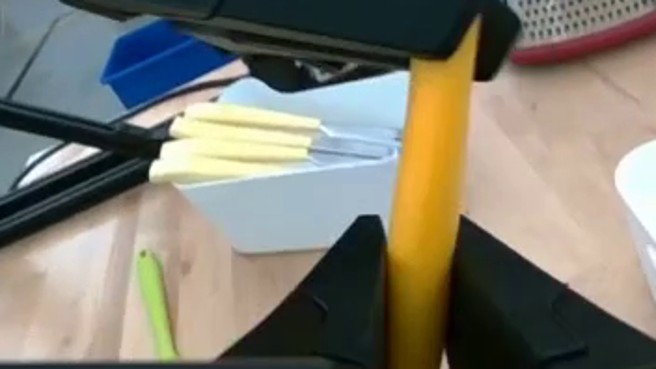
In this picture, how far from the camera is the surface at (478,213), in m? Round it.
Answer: 0.41 m
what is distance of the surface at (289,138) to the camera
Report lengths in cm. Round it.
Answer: 46 cm
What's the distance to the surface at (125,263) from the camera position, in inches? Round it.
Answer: 21 in
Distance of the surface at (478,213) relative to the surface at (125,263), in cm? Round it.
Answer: 31 cm
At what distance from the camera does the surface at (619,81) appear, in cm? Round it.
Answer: 45 cm
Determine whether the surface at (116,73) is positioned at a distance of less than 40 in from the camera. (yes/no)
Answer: no
